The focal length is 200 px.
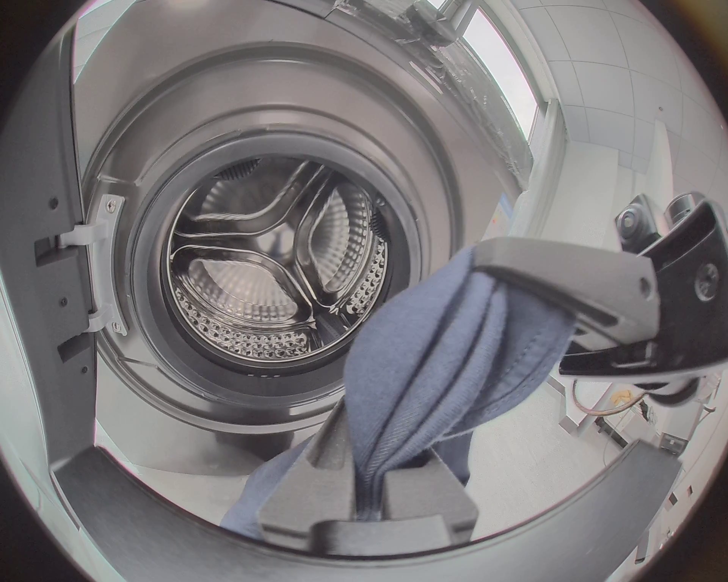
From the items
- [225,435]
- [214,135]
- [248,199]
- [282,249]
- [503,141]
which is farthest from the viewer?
[282,249]

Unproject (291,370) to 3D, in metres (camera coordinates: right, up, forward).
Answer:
(-0.116, -0.130, 0.295)

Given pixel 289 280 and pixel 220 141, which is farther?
pixel 289 280

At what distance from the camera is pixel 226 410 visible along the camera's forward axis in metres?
0.203

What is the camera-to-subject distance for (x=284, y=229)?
401 mm

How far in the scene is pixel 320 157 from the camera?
136 mm

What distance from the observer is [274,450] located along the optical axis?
10.89 inches

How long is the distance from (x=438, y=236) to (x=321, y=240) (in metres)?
0.307

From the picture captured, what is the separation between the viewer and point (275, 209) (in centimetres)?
37.3

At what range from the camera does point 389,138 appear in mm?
152

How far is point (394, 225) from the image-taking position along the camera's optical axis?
0.210 meters

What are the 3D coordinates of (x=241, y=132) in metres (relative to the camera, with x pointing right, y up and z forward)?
(-0.087, 0.113, 0.102)

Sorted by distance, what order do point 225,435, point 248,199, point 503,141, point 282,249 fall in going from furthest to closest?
point 282,249 → point 248,199 → point 225,435 → point 503,141

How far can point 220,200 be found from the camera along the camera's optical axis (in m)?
0.328

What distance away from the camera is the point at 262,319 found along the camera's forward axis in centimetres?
46.2

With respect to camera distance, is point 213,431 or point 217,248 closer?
point 213,431

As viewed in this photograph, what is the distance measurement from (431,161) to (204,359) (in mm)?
359

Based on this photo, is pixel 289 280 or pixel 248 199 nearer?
pixel 248 199

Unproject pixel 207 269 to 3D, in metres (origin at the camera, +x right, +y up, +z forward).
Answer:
(-0.352, 0.049, 0.372)

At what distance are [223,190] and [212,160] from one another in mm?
305

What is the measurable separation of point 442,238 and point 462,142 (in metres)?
0.120

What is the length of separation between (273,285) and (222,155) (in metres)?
0.384

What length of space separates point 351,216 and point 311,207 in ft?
0.388
